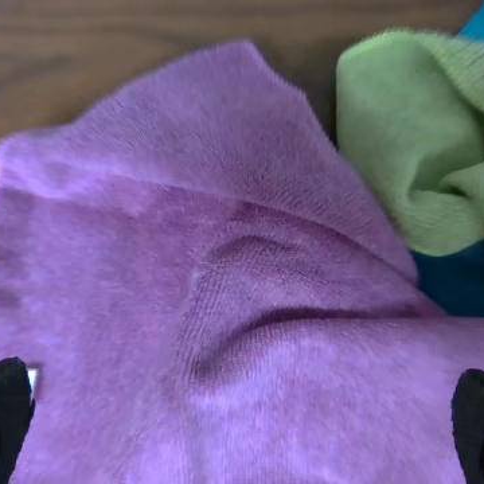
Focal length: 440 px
left or right of the gripper, the purple microfibre cloth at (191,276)? Left
How much distance separates the camera from the purple microfibre cloth? A rough figure will do. 207mm
